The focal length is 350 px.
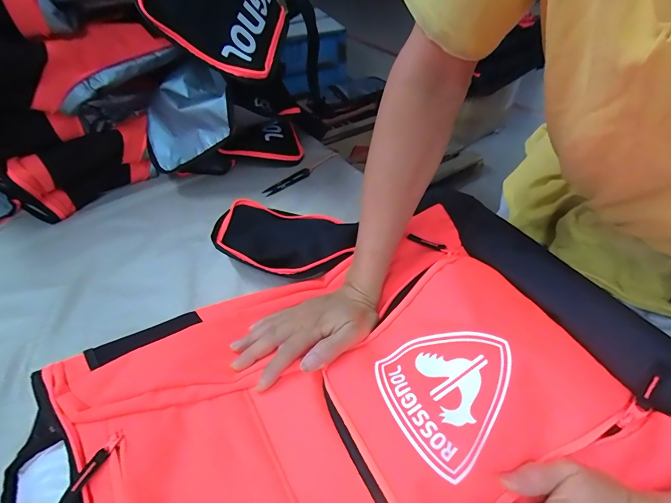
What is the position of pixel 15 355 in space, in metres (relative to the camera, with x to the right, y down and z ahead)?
(-0.403, 0.131, 0.439)

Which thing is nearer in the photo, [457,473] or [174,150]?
[457,473]

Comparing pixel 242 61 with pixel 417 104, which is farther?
pixel 242 61

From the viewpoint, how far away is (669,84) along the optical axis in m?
0.198

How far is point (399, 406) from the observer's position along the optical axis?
0.315 m

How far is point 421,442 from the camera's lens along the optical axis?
300mm

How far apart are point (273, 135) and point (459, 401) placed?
577 millimetres

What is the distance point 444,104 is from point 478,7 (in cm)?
8.7

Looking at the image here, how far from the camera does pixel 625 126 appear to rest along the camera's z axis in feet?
0.783

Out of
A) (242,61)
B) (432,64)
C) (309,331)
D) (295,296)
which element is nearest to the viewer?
(432,64)

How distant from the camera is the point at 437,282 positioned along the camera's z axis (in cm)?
40.4

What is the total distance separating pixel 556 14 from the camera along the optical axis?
0.836 feet

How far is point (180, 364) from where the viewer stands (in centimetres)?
37.8

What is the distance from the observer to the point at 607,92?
0.772 feet

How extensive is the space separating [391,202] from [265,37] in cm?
36.2

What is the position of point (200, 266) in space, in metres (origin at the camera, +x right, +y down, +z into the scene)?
(-0.208, 0.024, 0.536)

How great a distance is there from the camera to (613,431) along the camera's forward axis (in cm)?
30.8

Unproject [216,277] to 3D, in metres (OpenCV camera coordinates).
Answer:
(-0.179, 0.040, 0.523)

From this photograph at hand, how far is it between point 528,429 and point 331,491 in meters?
0.189

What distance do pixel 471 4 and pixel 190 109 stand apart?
0.433 metres

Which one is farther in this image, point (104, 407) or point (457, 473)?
point (104, 407)

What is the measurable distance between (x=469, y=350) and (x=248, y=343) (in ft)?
0.784

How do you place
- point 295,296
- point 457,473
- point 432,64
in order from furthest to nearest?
point 295,296 > point 432,64 > point 457,473
